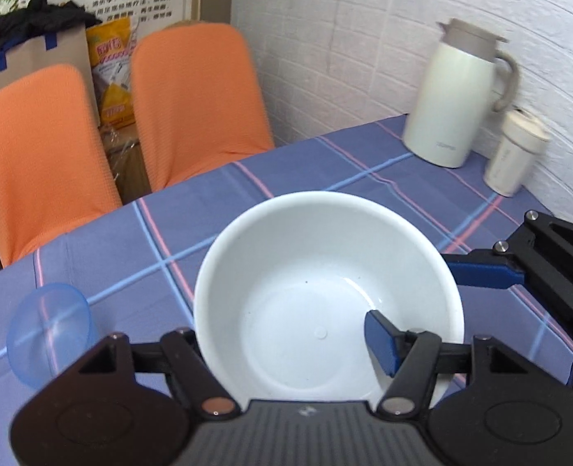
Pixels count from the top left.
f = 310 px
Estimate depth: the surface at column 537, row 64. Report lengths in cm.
33.6 cm.

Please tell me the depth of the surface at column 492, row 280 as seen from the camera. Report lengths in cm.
11.2 cm.

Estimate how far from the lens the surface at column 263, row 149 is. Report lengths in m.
0.905 m.

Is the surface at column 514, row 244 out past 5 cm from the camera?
Yes.

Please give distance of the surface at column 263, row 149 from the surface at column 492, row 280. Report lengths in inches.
33.6 in.

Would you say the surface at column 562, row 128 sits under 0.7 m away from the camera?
Yes.

